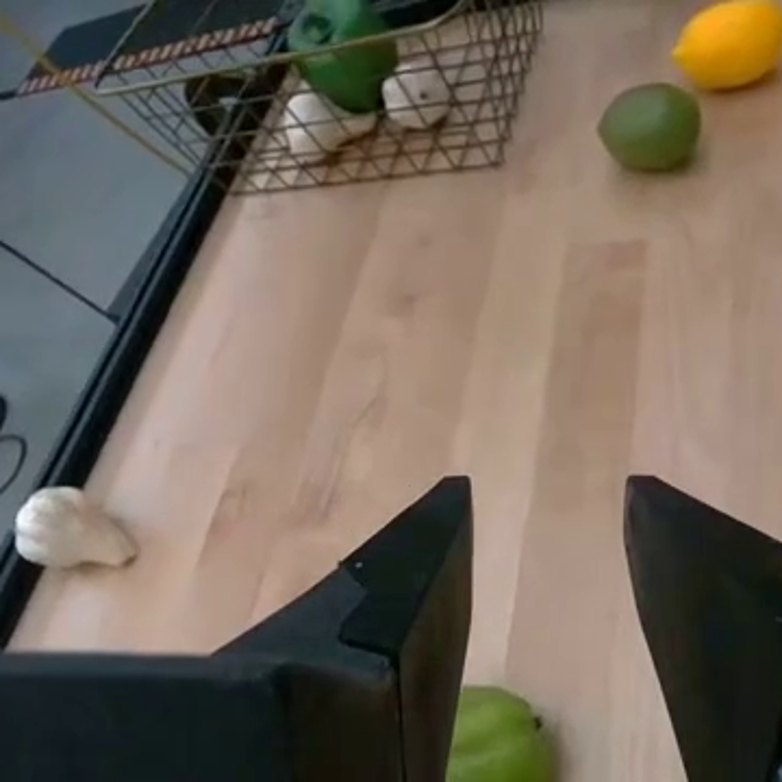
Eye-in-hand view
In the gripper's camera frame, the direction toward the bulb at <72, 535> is down.
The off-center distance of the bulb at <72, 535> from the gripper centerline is 24 cm left.
